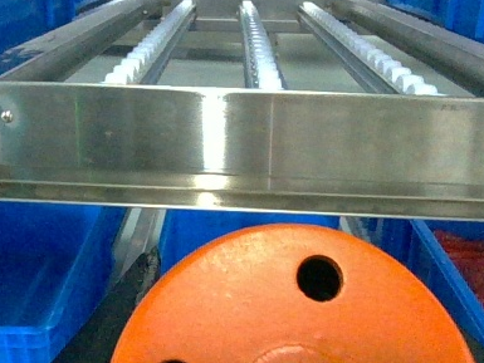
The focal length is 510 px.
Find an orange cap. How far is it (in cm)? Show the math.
Location: (297, 337)
Endpoints: (122, 333), (460, 333)
Apparent size = 460 - 122 = 338 px
Real size ~ 4.3 cm
Depth = focal length * real size / apparent size = 510 * 4.3 / 338 = 6.5 cm
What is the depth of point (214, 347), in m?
0.06
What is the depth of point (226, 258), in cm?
6.5
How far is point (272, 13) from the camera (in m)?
1.24
